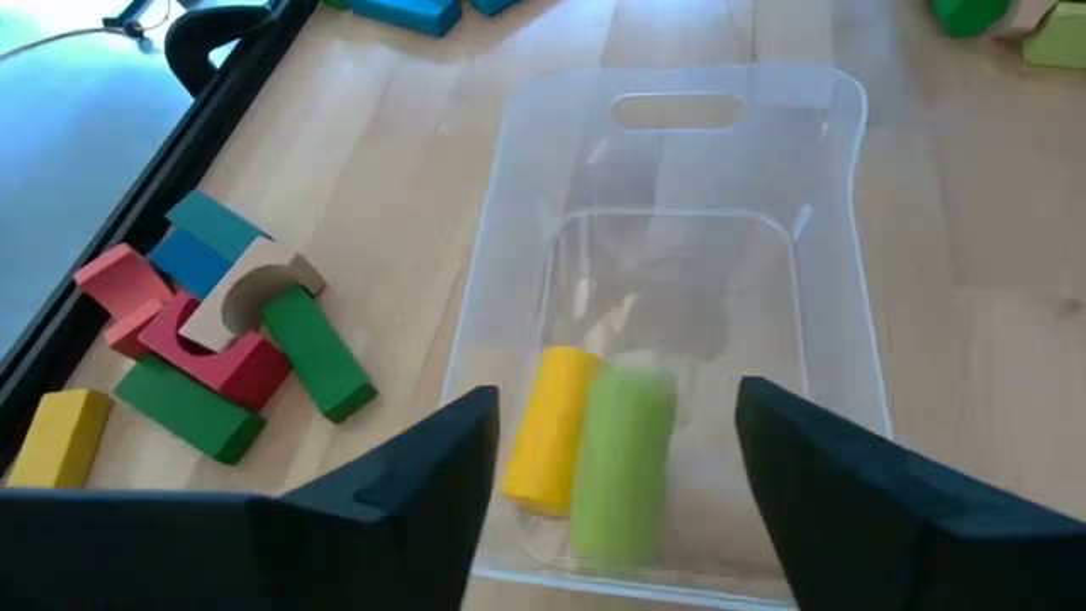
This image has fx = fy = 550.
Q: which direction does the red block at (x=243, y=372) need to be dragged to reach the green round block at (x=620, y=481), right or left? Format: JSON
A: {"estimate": "right"}
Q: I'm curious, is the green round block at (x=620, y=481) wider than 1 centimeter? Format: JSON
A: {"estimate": true}
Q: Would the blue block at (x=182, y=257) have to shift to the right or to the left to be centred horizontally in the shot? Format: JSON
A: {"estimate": "right"}
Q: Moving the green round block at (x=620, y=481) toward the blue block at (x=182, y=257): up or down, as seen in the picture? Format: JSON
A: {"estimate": "up"}
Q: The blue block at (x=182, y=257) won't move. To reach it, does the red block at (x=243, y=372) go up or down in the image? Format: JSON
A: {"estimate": "up"}
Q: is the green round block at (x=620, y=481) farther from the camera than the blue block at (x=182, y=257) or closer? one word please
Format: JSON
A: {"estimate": "closer"}
